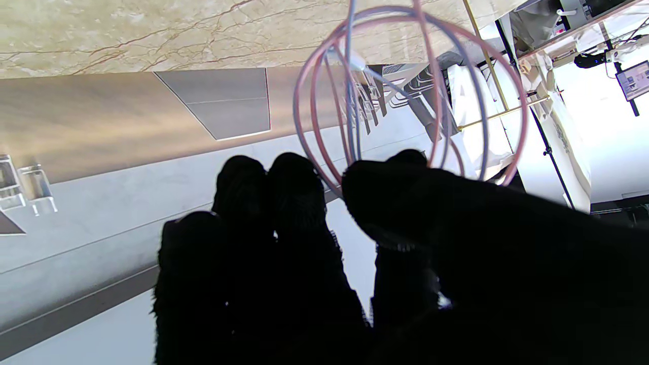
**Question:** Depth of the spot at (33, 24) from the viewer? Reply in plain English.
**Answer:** Seen from the camera, the spot at (33, 24) lies at a depth of 26.6 centimetres.

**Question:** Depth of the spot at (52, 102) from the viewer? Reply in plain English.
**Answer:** Seen from the camera, the spot at (52, 102) lies at a depth of 36.3 centimetres.

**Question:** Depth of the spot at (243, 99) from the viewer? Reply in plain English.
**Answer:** Seen from the camera, the spot at (243, 99) lies at a depth of 55.4 centimetres.

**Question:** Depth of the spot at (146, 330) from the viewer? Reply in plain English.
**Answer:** Seen from the camera, the spot at (146, 330) lies at a depth of 37.1 centimetres.

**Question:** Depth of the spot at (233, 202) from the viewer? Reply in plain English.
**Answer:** Seen from the camera, the spot at (233, 202) lies at a depth of 9.1 centimetres.

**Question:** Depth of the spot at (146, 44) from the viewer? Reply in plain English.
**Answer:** Seen from the camera, the spot at (146, 44) lies at a depth of 35.7 centimetres.

